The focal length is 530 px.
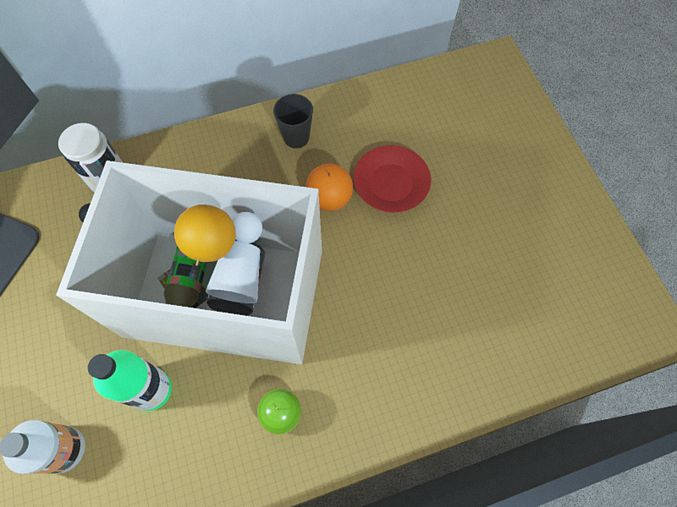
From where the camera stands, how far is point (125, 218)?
0.799 m

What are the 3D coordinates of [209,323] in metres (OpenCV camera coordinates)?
(-0.166, 0.090, 0.677)

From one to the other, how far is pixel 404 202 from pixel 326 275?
198 mm

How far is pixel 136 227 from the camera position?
2.761 ft

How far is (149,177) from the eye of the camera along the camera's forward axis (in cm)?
74.6

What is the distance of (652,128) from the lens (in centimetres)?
179.2

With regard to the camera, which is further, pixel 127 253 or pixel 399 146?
pixel 399 146

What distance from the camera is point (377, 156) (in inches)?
38.82

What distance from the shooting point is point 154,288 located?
2.932 ft

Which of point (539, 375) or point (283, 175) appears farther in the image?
point (283, 175)

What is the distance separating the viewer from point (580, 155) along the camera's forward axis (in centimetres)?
100.5

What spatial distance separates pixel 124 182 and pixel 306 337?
367 millimetres

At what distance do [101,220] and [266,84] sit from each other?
744mm

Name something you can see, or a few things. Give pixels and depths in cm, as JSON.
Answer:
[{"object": "cup", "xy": [294, 115], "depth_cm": 99.5}, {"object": "bottle", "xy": [129, 380], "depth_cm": 68.9}, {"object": "jar", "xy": [87, 151], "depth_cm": 85.5}, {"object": "plate", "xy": [392, 178], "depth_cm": 97.8}]

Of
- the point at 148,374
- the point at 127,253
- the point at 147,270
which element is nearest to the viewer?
the point at 148,374

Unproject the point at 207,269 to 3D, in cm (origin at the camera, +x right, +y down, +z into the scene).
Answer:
(-22.5, 2.7, 90.8)

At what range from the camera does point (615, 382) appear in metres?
0.840

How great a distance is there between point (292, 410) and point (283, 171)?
1.454ft
